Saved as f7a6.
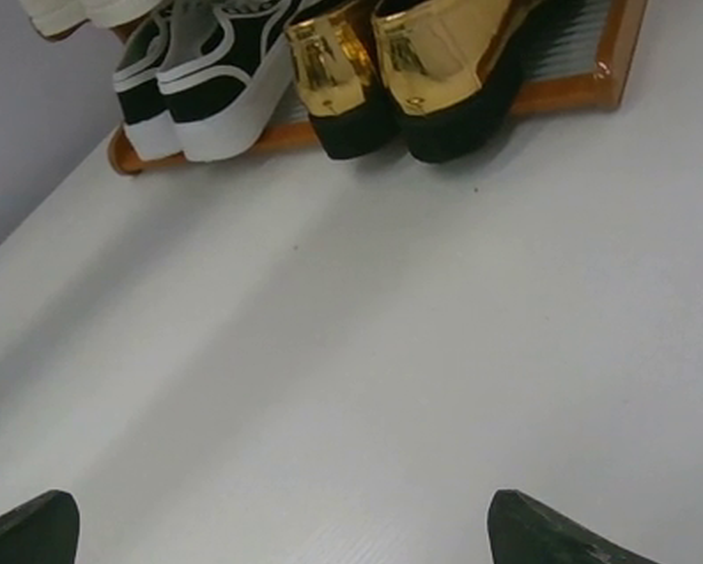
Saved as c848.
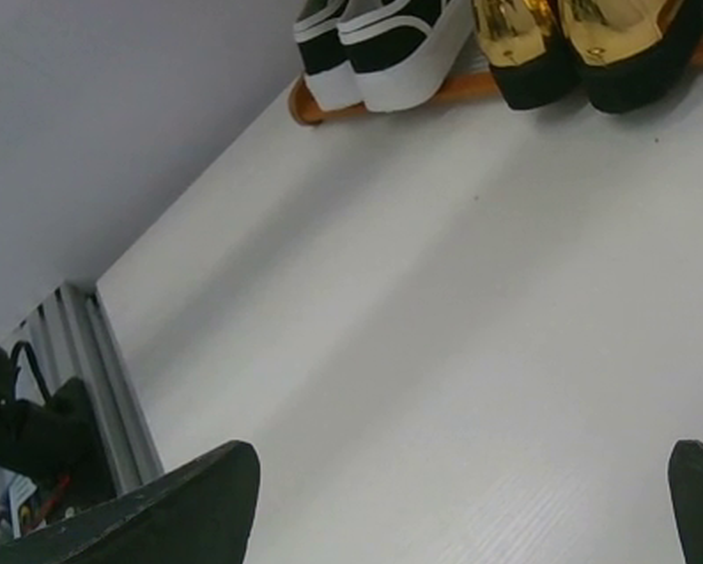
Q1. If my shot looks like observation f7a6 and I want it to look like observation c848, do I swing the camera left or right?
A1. Left.

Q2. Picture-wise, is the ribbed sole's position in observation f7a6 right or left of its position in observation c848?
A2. Left.

